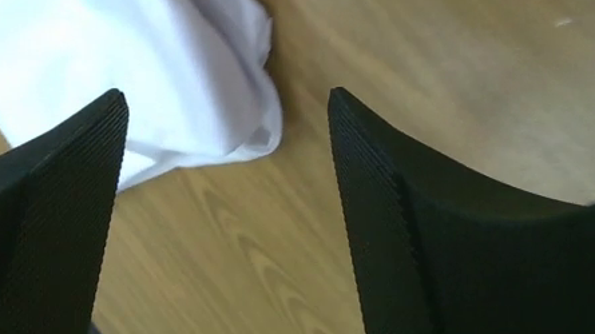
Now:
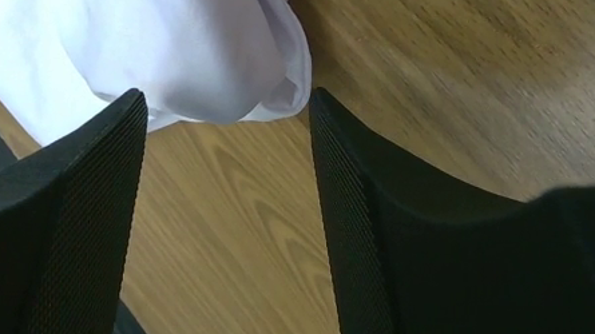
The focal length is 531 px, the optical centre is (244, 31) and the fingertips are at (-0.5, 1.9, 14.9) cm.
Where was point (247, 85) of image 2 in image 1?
[233, 130]
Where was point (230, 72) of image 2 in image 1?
[221, 120]
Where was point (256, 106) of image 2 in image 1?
[239, 146]
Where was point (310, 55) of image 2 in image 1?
[281, 108]
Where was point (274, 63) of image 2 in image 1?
[254, 114]
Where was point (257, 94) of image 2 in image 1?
[240, 137]
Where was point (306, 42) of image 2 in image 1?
[278, 98]
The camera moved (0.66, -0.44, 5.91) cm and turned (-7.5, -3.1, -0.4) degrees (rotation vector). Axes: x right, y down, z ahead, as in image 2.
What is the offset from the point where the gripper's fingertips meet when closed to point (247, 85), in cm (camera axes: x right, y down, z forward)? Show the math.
Match in image 1: (233, 130)
Lens distortion: small
Corrected for the turn = (233, 130) rotated by (7.5, 3.1, 0.4) degrees = (261, 59)
Shift in y = 59 − 85 = -26 px
Pixels from centre = 59 − 31 = 28 px
Depth = (focal length × move down − pixels from centre × move ahead) / shift = (531 × (-0.44) − 28 × 5.91) / (-26) = (-233.64 − 165.48) / (-26) = -399.12 / (-26) = 15.4 cm
Right of the camera = (x − centre x) × depth / focal length = (247 − 244) × 15.4 / 531 = 0.1 cm
Down from the camera = (y − centre y) × depth / focal length = (85 − 31) × 15.4 / 531 = 1.6 cm
From the fingertips = (right, down, depth) − fingertips = (0.1, 1.6, 15.4) − (-0.5, 1.9, 14.9) = (0.6, -0.3, 0.5) cm
Between the fingers? maybe
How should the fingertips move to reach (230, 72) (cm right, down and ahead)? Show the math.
Match in image 1: (221, 120)
Lens distortion: small
Corrected for the turn = (221, 120) rotated by (7.5, 3.1, 0.4) degrees = (250, 50)
Shift in y = 50 − 72 = -22 px
Pixels from centre = 50 − 31 = 19 px
Depth = (focal length × move down − pixels from centre × move ahead) / shift = (531 × (-0.44) − 19 × 5.91) / (-22) = (-233.64 − 112.29) / (-22) = -345.93 / (-22) = 15.7 cm
Right of the camera = (x − centre x) × depth / focal length = (230 − 244) × 15.7 / 531 = -0.4 cm
Down from the camera = (y − centre y) × depth / focal length = (72 − 31) × 15.7 / 531 = 1.2 cm
From the fingertips = (right, down, depth) − fingertips = (-0.4, 1.2, 15.7) − (-0.5, 1.9, 14.9) = (0.1, -0.7, 0.8) cm
Between the fingers? maybe
